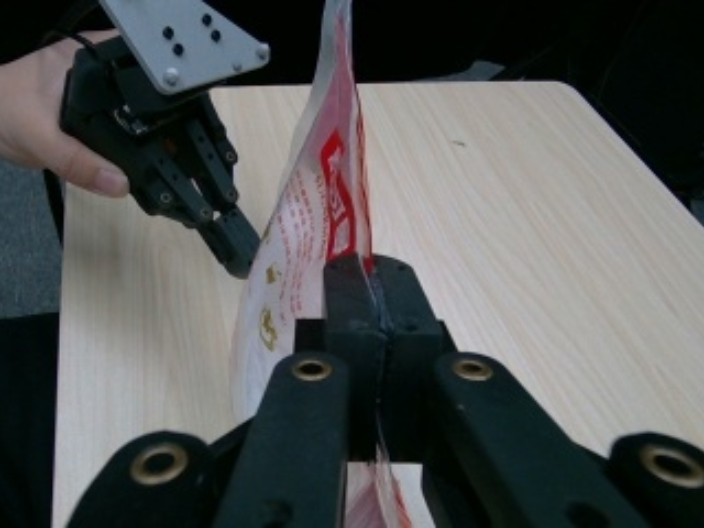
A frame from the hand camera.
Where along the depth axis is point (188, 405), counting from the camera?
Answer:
Approximately 29.5 cm.
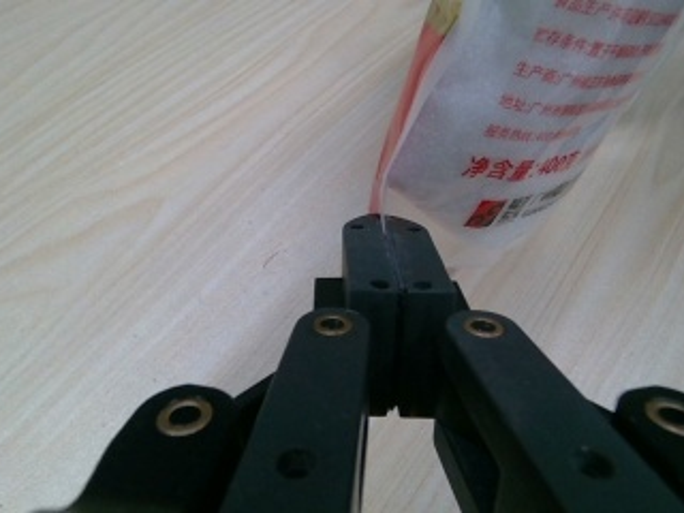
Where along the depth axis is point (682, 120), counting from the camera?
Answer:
Approximately 24.9 cm.
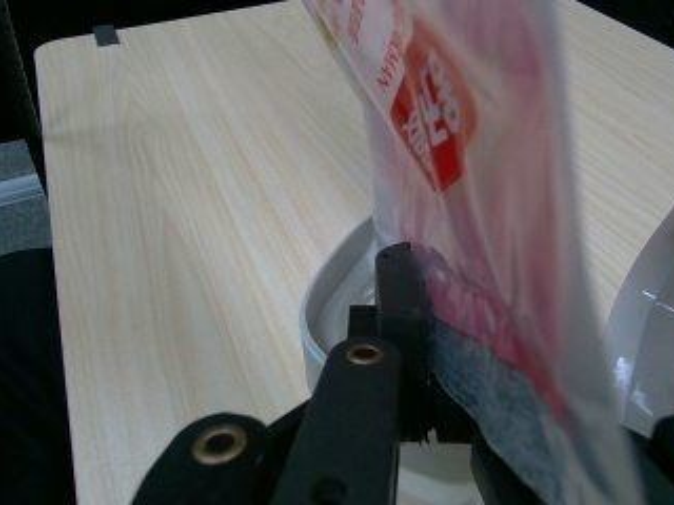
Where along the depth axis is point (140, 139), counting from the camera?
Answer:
Approximately 36.9 cm.
